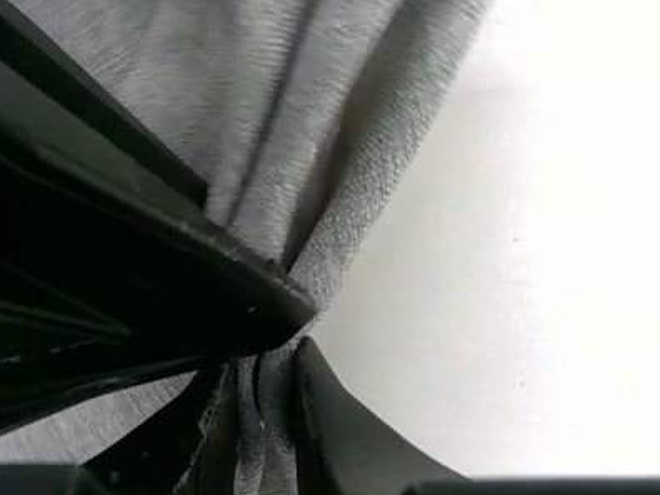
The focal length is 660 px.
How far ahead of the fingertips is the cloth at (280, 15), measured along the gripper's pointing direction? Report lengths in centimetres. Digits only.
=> 4.1
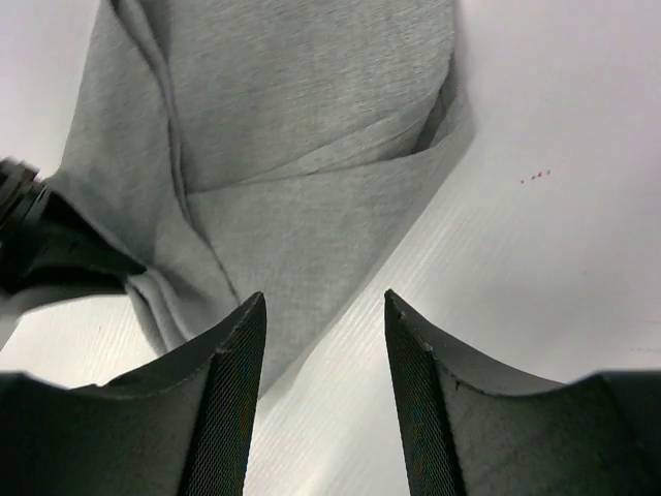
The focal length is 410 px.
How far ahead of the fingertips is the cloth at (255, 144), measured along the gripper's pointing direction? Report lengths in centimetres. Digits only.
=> 12.5
